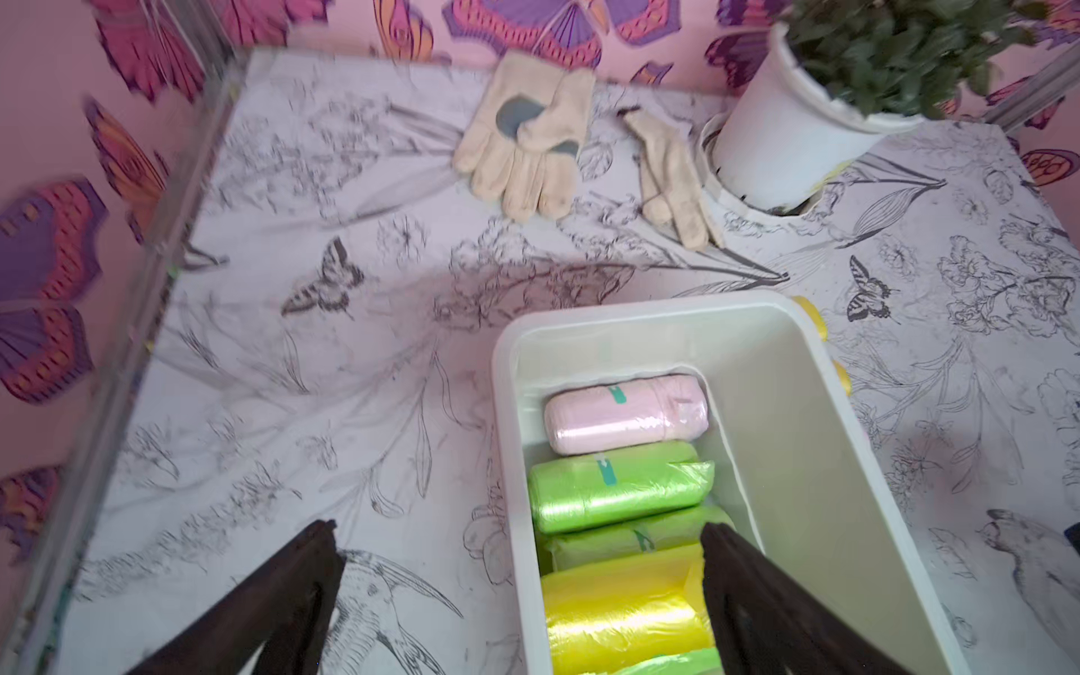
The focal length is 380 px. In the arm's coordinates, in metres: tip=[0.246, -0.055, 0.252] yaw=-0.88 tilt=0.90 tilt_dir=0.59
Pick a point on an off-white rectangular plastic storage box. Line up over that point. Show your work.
Off-white rectangular plastic storage box: at (800, 490)
Going straight down, the gripper lands at: (486, 525)
Gap right in the picture ≈ 0.199 m
Gap up in the picture ≈ 0.021 m
Picture right, in the arm's axes = (cos(yaw), sin(yaw)) = (cos(-0.88), sin(-0.88)) = (0.637, -0.771)
Picture up, in the arm's axes = (-sin(yaw), cos(yaw)) = (0.771, 0.637)
Move = gap right × picture right + gap up × picture up = 0.199 × (0.637, -0.771) + 0.021 × (0.771, 0.637) = (0.143, -0.140) m
Target = tip + move = (0.246, -0.055) + (0.143, -0.140) = (0.389, -0.195) m
Length of the move = √(0.143² + (-0.140)²) = 0.200 m
Lined up before moving (within 0.02 m)? 0.200 ≥ 0.02, so no
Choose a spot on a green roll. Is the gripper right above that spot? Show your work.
Green roll: at (586, 490)
Going straight down, the gripper lands at: (486, 525)
Gap right in the picture ≈ 0.072 m
Gap up in the picture ≈ 0.023 m
Picture right, in the arm's axes = (cos(yaw), sin(yaw)) = (cos(-0.88), sin(-0.88)) = (0.637, -0.771)
Picture up, in the arm's axes = (-sin(yaw), cos(yaw)) = (0.771, 0.637)
Move = gap right × picture right + gap up × picture up = 0.072 × (0.637, -0.771) + 0.023 × (0.771, 0.637) = (0.064, -0.041) m
Target = tip + move = (0.246, -0.055) + (0.064, -0.041) = (0.310, -0.096) m
Length of the move = √(0.064² + (-0.041)²) = 0.076 m
Lined up (within 0.02 m)? 0.076 ≥ 0.02, so no
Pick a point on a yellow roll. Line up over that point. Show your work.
Yellow roll: at (624, 608)
Going straight down, the gripper lands at: (486, 525)
Gap right in the picture ≈ 0.083 m
Gap up in the picture ≈ -0.041 m
Picture right, in the arm's axes = (cos(yaw), sin(yaw)) = (cos(-0.88), sin(-0.88)) = (0.637, -0.771)
Picture up, in the arm's axes = (-sin(yaw), cos(yaw)) = (0.771, 0.637)
Move = gap right × picture right + gap up × picture up = 0.083 × (0.637, -0.771) + (-0.041) × (0.771, 0.637) = (0.021, -0.090) m
Target = tip + move = (0.246, -0.055) + (0.021, -0.090) = (0.267, -0.145) m
Length of the move = √(0.021² + (-0.090)²) = 0.092 m
Lined up before moving (within 0.02 m)? 0.092 ≥ 0.02, so no
